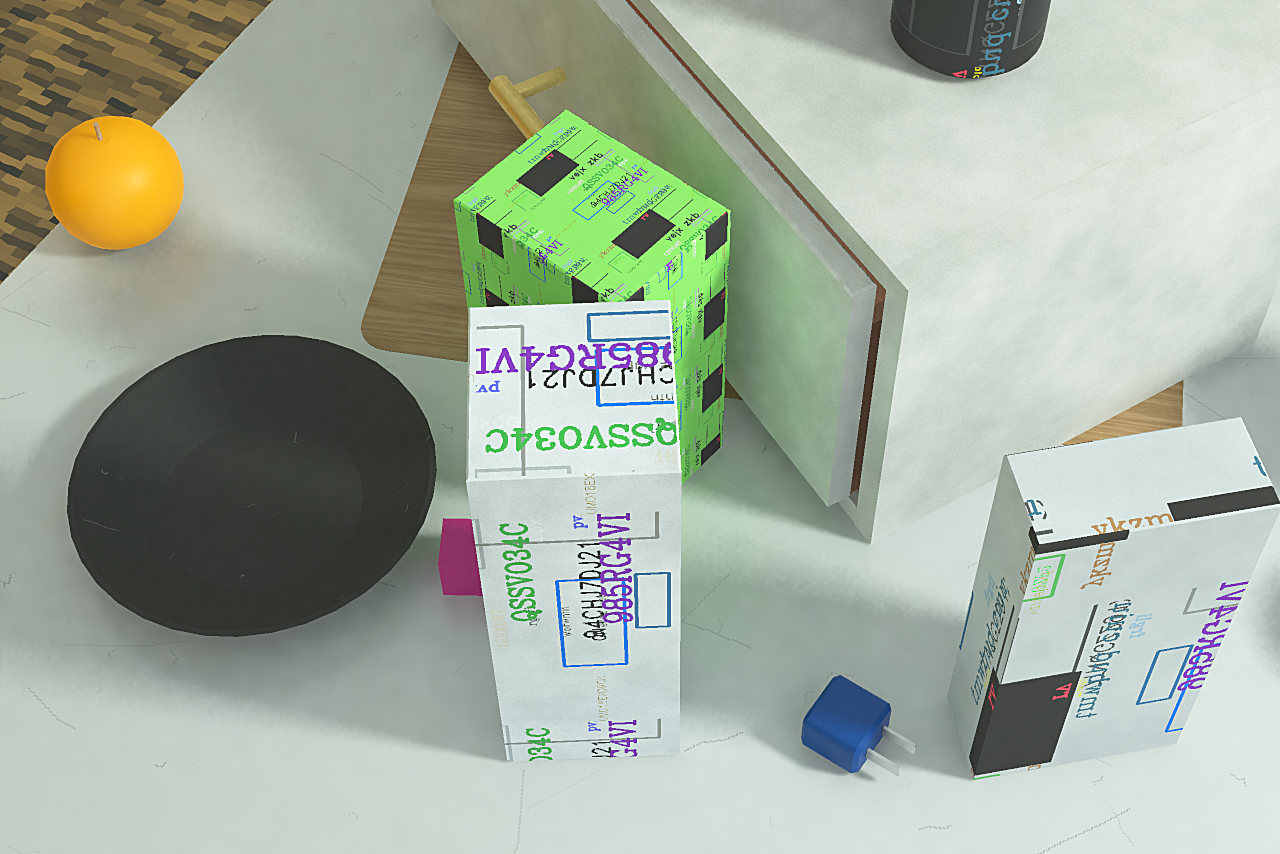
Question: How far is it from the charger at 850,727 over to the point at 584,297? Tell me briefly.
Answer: Straight line: 20.9 centimetres.

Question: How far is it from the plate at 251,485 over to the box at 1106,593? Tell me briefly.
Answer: Straight line: 40.4 centimetres.

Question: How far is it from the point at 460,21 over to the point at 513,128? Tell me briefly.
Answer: Straight line: 6.5 centimetres.

